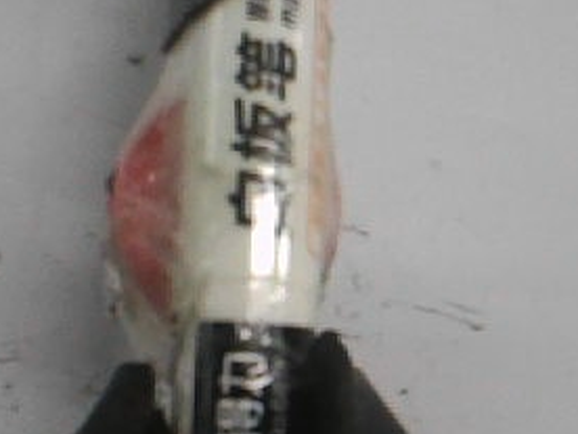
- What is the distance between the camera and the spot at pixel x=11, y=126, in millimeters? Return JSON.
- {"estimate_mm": 155}
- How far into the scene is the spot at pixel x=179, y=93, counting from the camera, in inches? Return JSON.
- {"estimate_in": 5}
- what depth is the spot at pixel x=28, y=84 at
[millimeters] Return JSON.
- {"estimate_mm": 153}
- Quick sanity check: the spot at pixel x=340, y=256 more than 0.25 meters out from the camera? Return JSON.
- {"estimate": false}
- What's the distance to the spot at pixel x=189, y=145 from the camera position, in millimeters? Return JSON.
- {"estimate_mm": 116}
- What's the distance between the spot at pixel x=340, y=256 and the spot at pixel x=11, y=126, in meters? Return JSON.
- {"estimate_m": 0.06}
